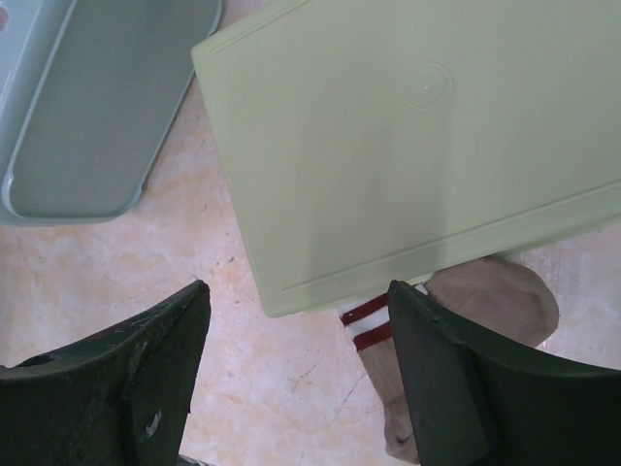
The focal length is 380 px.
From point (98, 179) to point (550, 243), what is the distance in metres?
0.344

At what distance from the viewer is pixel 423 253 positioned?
20.4cm

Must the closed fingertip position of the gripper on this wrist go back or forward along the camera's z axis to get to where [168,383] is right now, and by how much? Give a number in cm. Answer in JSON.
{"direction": "back", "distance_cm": 4.8}

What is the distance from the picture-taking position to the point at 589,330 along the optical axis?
0.249m

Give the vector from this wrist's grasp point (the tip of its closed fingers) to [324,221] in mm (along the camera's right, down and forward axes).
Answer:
(12, -28, 73)

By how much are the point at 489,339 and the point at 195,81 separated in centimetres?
34.4

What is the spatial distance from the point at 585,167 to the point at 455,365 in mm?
151

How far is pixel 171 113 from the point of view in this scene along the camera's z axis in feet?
1.119

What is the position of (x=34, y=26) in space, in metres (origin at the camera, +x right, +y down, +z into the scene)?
(-0.152, -0.115, 0.207)

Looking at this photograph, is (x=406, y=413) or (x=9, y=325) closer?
(x=406, y=413)

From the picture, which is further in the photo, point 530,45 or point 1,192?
point 1,192

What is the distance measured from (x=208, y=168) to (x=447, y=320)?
0.288 m

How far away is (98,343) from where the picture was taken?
8.4 centimetres

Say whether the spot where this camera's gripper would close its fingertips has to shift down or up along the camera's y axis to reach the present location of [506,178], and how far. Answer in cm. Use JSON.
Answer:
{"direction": "up", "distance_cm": 4.9}

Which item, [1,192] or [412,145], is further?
[1,192]

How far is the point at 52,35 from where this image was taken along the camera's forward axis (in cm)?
21.5

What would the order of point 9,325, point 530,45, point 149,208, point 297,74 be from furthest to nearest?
1. point 9,325
2. point 149,208
3. point 297,74
4. point 530,45

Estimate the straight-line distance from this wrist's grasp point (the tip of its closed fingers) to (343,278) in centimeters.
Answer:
7.2

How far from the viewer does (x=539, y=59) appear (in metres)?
0.188

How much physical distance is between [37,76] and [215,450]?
0.320 m

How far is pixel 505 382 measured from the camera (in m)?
0.065

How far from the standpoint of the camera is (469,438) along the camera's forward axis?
0.256 feet

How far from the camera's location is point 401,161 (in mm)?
208

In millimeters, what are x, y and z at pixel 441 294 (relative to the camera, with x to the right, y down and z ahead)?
(95, 42, 275)

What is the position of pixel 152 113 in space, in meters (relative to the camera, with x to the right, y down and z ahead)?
(-0.133, -0.104, 0.320)

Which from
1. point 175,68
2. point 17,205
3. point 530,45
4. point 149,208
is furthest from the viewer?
point 149,208
